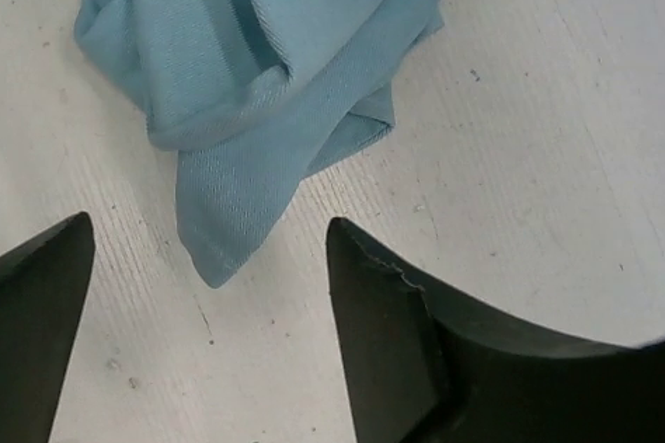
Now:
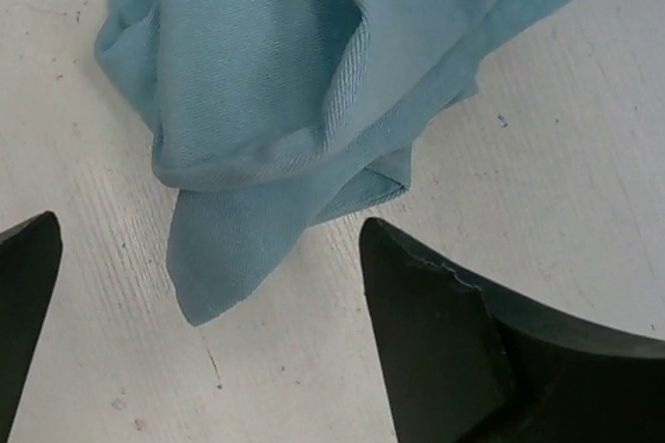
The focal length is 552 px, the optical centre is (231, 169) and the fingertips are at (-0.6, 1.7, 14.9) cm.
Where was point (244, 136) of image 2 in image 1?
[223, 88]
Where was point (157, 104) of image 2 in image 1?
[141, 75]
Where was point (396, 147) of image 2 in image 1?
[375, 87]
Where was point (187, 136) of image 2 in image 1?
[173, 99]
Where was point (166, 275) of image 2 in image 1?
[160, 235]
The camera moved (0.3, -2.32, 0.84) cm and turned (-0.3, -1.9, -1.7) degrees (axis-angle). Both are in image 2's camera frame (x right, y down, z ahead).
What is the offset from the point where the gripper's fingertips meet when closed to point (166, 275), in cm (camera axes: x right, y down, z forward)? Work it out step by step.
In image 1: (160, 235)
Lens distortion: small
With the camera's turn undone = (160, 235) rotated by (0.3, 1.9, 1.7) degrees = (177, 230)
Parallax in y = 230 - 275 = -45 px
Pixels from centre = 230 - 169 = 61 px
Depth = (focal length * move down - pixels from centre * move ahead) / parallax = (552 * (-2.32) - 61 * 0.84) / (-45) = (-1280.64 - 51.24) / (-45) = -1331.88 / (-45) = 29.6 cm
Right of the camera = (x - centre x) * depth / focal length = (166 - 231) * 29.6 / 552 = -3.5 cm
Down from the camera = (y - centre y) * depth / focal length = (275 - 169) * 29.6 / 552 = 5.7 cm
From the fingertips = (right, down, depth) - fingertips = (-3.5, 5.7, 29.6) - (-0.6, 1.7, 14.9) = (-2.9, 4.0, 14.7) cm
Between the fingers? no
